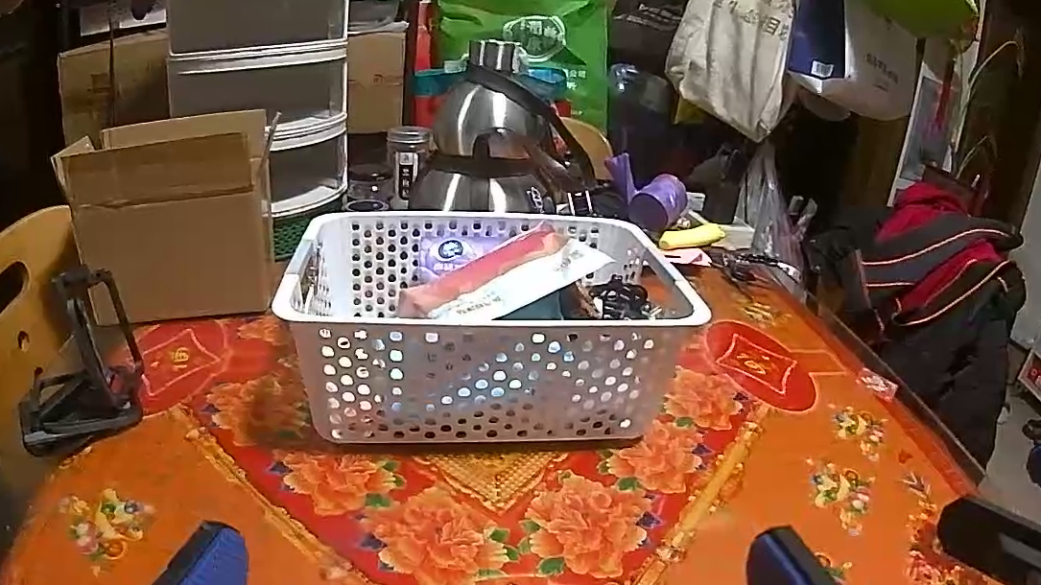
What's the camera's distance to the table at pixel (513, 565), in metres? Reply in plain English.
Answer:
The table at pixel (513, 565) lies at roughly 0.365 m from the camera.
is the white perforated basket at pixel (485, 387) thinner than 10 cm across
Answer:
no
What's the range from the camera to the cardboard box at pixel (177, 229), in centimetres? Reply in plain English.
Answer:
From the lens, the cardboard box at pixel (177, 229) is about 52.0 cm away.
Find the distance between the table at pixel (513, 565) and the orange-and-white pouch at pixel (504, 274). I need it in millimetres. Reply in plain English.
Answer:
A straight line from the table at pixel (513, 565) to the orange-and-white pouch at pixel (504, 274) would be 204 mm long.
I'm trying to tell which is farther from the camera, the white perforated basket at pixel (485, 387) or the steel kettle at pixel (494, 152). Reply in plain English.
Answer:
Seen from the camera, of the white perforated basket at pixel (485, 387) and the steel kettle at pixel (494, 152) the further one is the steel kettle.
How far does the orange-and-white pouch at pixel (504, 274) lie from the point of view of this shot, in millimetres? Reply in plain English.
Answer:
In camera coordinates, the orange-and-white pouch at pixel (504, 274) has a depth of 426 mm.
